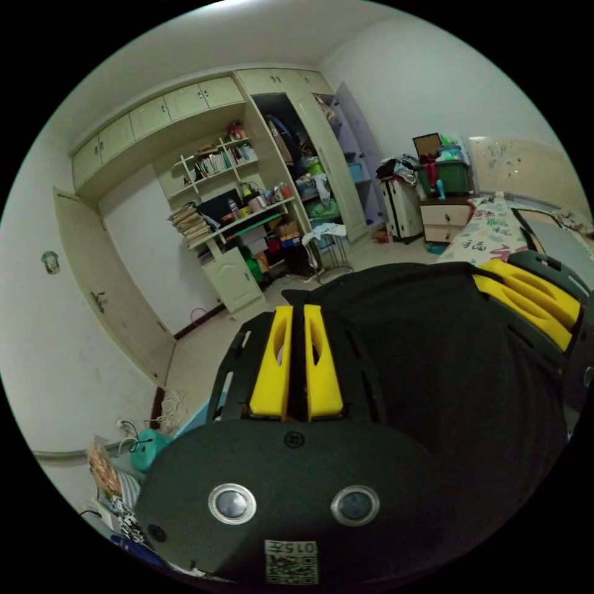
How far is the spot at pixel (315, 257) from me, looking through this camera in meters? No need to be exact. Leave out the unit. 1.9
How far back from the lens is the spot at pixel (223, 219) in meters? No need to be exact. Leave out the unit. 1.6
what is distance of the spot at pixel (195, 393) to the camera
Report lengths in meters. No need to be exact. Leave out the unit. 1.2
